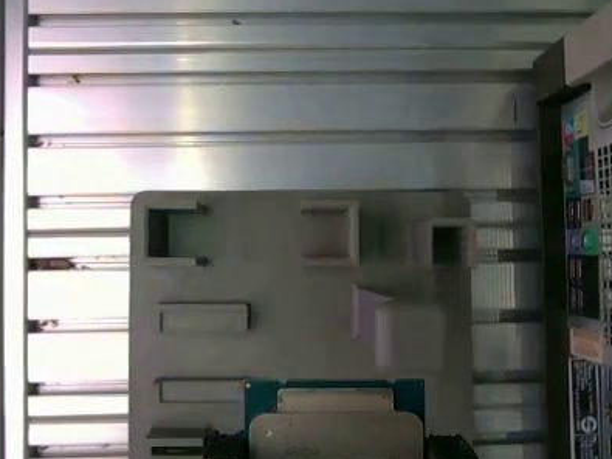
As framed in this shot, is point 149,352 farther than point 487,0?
No

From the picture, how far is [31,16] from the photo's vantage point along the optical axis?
398 millimetres

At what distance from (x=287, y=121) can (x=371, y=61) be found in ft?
0.23

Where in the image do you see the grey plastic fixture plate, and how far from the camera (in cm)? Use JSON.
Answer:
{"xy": [271, 265], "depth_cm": 39.0}

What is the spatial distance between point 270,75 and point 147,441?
240 mm

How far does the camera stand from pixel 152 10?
400mm

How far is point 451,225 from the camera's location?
0.36 m

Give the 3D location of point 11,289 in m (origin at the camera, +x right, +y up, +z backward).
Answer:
(-0.189, -0.038, -0.389)

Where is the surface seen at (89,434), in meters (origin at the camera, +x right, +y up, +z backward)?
(-0.139, -0.131, -0.389)

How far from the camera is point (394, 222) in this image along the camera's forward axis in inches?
15.60

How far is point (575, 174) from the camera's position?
0.37m

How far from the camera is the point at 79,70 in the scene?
397mm

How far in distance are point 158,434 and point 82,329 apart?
0.08 m

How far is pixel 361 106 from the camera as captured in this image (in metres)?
0.40

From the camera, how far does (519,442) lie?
39.9 cm

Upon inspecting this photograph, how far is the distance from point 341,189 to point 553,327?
0.16m
